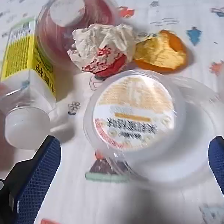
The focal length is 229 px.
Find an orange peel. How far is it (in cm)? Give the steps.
Location: (162, 55)
Endpoints: (138, 66), (183, 44)
Apparent size = sqrt((183 - 138)**2 + (66 - 44)**2) = 50 px
True size ~ 4.7 cm
Distance from the camera = focal length * true size / apparent size = 229 * 4.7 / 50 = 21.5 cm
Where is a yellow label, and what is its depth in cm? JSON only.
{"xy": [20, 56], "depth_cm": 20.3}
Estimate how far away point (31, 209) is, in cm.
7.3
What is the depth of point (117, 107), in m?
0.156
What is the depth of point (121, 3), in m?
0.337
